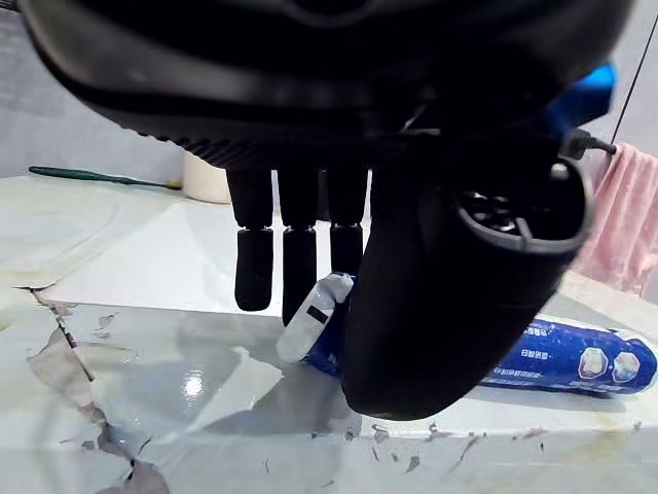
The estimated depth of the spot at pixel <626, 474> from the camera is 15 centimeters.
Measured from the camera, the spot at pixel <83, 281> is 19 centimeters away.
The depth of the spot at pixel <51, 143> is 49 centimeters.
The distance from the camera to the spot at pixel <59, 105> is 48 centimeters.
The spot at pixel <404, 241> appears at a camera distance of 5 centimeters.
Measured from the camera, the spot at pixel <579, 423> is 15 centimeters away.
